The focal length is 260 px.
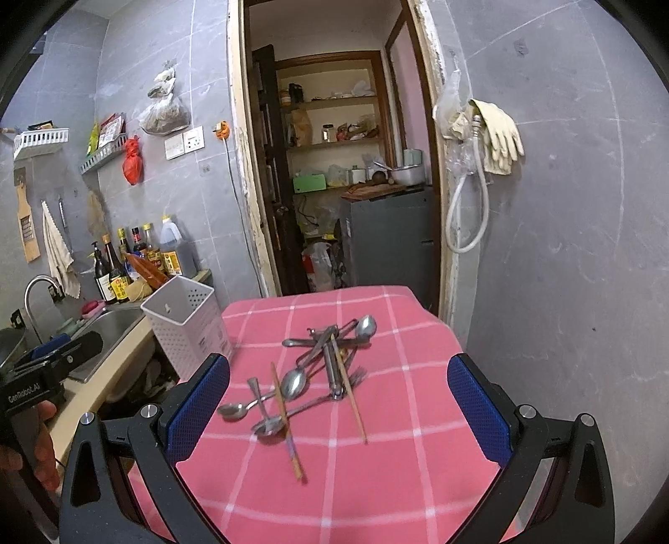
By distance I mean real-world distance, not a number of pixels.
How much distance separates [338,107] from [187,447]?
93.41 inches

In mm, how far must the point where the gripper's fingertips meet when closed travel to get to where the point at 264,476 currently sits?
222

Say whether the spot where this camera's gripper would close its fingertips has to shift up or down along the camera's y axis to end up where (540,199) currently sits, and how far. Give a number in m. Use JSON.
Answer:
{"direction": "up", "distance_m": 0.258}

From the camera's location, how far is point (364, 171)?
6.463 feet

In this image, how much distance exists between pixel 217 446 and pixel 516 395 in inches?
35.62

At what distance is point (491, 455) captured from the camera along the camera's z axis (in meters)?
0.060

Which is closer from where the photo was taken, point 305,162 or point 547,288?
point 547,288

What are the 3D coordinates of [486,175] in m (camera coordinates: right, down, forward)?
(0.487, -0.347, 0.681)

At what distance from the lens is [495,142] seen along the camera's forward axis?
528 mm

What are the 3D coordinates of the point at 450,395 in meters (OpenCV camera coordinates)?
(0.153, 0.151, 0.297)

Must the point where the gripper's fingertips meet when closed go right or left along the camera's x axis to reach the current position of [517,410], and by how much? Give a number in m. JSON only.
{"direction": "right", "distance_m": 0.059}

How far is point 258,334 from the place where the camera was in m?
0.500

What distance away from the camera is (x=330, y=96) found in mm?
1779

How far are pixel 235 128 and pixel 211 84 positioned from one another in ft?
0.731

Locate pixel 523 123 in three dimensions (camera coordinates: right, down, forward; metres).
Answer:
(0.521, -0.442, 0.467)

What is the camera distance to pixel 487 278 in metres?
0.868

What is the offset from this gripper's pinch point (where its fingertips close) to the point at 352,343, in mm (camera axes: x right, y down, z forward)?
(27, 69, 306)

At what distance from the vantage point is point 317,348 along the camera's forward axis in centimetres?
42.7

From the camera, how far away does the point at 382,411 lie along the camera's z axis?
0.298 meters

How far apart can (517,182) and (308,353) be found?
73.8cm

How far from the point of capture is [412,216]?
4.112ft

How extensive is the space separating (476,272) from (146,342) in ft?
3.818

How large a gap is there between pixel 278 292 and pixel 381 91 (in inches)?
70.92

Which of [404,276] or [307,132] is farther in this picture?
[307,132]

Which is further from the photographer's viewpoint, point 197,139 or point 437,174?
point 437,174

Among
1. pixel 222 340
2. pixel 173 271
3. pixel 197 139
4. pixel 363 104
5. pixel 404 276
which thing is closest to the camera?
pixel 222 340

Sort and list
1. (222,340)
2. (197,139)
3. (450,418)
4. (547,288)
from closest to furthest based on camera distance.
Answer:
(450,418) < (222,340) < (547,288) < (197,139)
